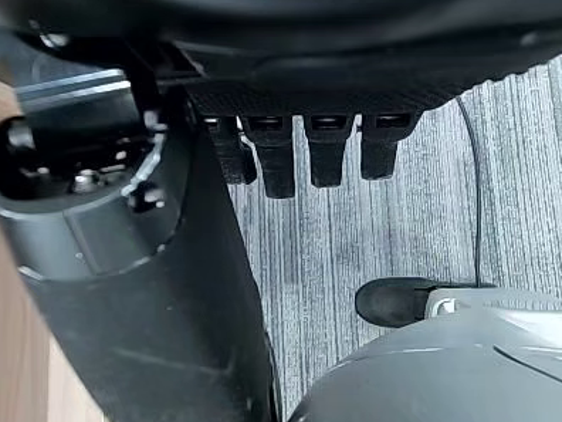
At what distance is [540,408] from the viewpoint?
0.251 ft

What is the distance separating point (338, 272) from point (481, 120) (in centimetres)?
28.0

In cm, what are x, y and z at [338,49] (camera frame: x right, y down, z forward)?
(0.8, -2.1, 5.7)

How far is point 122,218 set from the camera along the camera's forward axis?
0.201 ft

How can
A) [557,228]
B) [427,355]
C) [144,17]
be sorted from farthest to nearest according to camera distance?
1. [557,228]
2. [427,355]
3. [144,17]

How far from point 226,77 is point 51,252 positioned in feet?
0.119

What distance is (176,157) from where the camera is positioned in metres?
0.066

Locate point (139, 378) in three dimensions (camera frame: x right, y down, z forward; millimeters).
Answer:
(-27, 32, 82)

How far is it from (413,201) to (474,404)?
0.524 m

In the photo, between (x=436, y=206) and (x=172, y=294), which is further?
(x=436, y=206)

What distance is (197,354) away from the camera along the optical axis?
8.0 cm

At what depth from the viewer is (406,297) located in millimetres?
520

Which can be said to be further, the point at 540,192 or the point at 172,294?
the point at 540,192

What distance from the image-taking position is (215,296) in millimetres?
77

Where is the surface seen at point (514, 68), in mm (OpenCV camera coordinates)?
(35, -21, 64)

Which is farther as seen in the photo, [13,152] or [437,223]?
[437,223]

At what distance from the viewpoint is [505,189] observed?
551mm

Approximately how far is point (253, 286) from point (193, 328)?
0.019 m

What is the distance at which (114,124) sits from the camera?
6.5cm

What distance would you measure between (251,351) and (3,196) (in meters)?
0.054

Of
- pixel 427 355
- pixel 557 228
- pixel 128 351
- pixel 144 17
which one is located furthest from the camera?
pixel 557 228

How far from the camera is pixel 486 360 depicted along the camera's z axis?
94 mm

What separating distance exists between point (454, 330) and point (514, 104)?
1.778 feet
